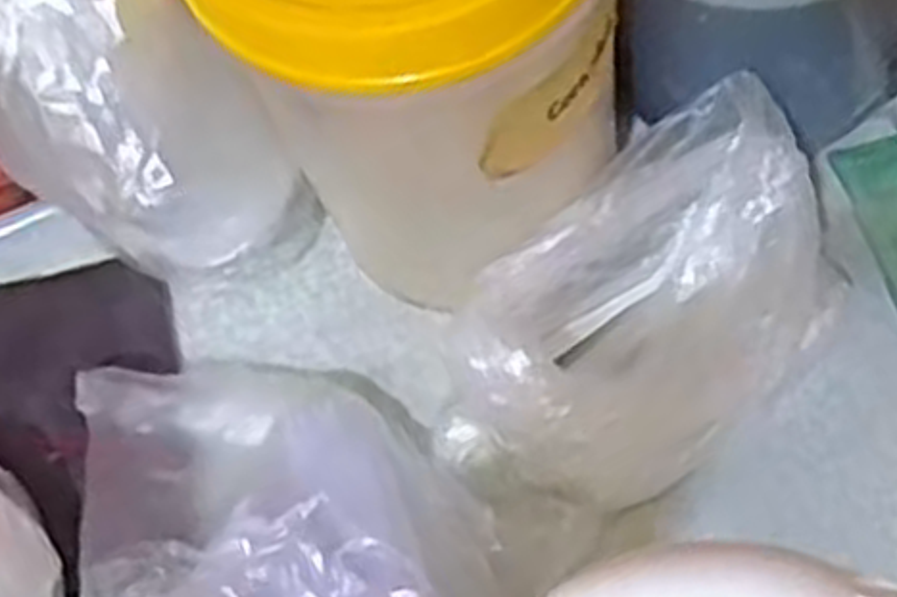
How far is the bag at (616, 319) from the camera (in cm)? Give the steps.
Opposite edges: (465, 470), (807, 157)
True span ≈ 20.6 cm
Apparent span = √((807 − 465)² + (470 − 157)²) = 464 px
Focal length ≈ 1340 px
Depth = focal length × true span ÷ apparent span = 1340 × 20.6 ÷ 464 = 59.5 cm
